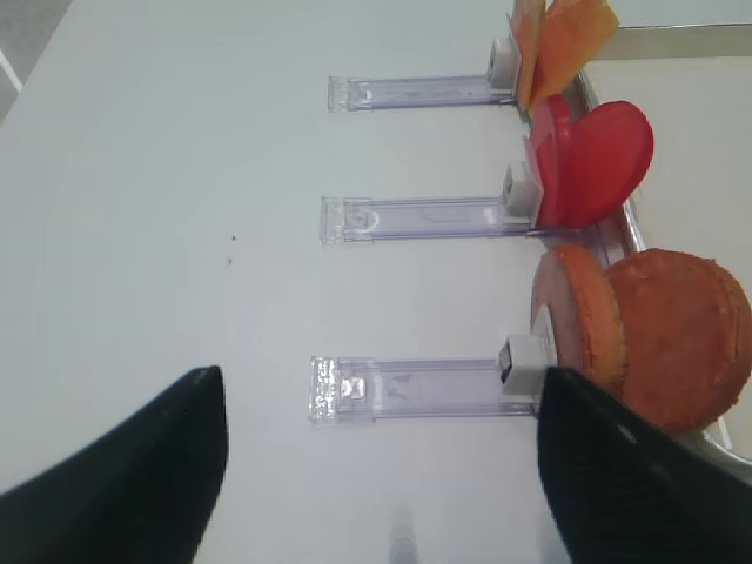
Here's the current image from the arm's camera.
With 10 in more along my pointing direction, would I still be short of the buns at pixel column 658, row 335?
no
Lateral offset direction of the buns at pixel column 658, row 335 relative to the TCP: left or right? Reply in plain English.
The side of the gripper that the buns at pixel column 658, row 335 is on is the right.
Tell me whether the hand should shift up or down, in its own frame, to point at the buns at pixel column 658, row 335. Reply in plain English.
For pointing at the buns at pixel column 658, row 335, the required vertical shift in the tool frame is down.
